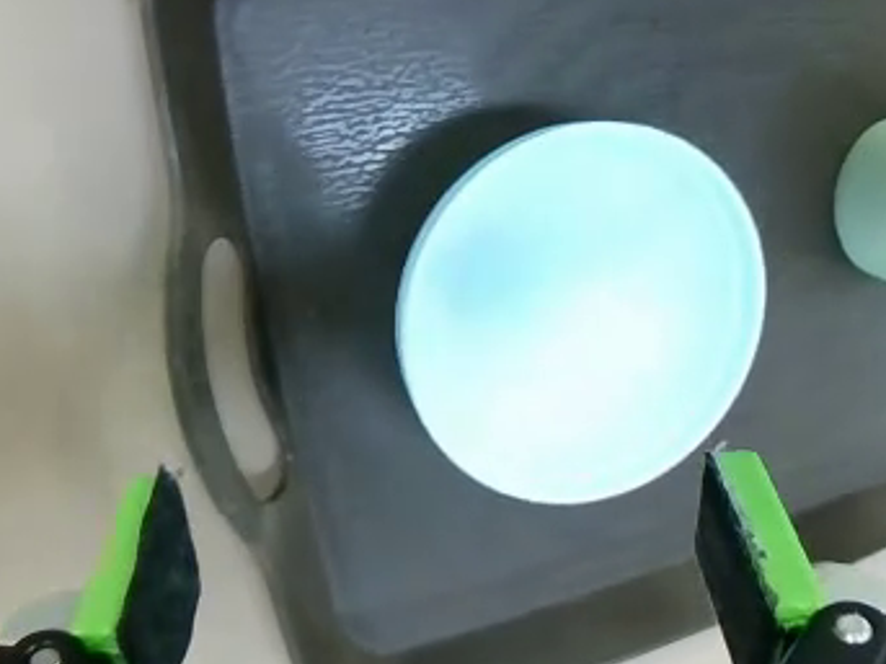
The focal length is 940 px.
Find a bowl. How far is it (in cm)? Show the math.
Position in the image: (582, 311)
Endpoints: (581, 122), (581, 502)
Apparent size = 502 - 122 = 380 px
True size ≈ 11.2 cm
Distance = focal length × true size / apparent size = 940 × 11.2 / 380 = 27.7 cm
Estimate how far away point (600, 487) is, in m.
0.274
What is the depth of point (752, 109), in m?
0.338
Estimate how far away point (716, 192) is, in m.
0.274
